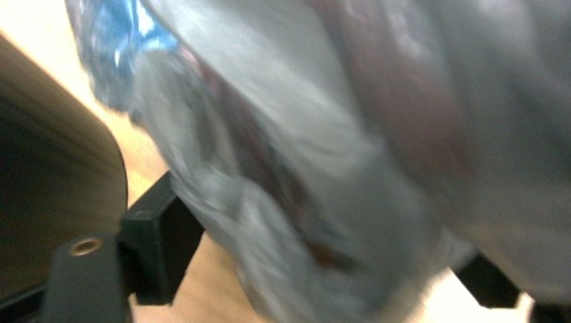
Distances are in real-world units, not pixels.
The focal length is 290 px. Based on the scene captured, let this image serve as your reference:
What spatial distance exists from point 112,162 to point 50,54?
0.407ft

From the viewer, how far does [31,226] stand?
11.6 centimetres

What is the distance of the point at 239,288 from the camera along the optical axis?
176 millimetres

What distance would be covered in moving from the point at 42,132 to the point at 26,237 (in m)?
0.045

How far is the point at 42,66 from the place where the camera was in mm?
227

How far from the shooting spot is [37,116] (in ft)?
0.411

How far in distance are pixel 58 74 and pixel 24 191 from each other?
155 millimetres

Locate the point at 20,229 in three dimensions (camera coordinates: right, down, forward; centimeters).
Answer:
(-10.1, 2.6, 11.1)

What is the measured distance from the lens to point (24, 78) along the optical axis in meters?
0.125

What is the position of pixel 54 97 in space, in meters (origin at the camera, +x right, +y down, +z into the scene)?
(-0.114, -0.031, 0.144)

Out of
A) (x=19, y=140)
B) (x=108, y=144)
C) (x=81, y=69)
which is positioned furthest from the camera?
(x=81, y=69)

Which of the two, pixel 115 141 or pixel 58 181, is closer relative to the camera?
pixel 58 181

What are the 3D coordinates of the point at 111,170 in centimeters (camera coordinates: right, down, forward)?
(-10.8, 0.6, 18.0)

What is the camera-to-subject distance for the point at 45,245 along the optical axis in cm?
11.4

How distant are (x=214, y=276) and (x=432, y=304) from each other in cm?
12.9

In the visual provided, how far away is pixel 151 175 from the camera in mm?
200

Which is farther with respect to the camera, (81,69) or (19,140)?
(81,69)

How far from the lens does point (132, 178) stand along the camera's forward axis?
0.654 feet

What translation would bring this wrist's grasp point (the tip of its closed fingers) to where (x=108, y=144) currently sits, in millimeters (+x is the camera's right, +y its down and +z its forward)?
(-123, -17, 75)

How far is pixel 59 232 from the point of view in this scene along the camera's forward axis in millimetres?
131

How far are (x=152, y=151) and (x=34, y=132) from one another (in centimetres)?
8.4

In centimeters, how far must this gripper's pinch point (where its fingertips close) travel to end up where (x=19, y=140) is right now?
11.4

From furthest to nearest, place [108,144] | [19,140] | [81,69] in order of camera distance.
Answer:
[81,69] > [108,144] > [19,140]

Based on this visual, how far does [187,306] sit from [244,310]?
34 mm
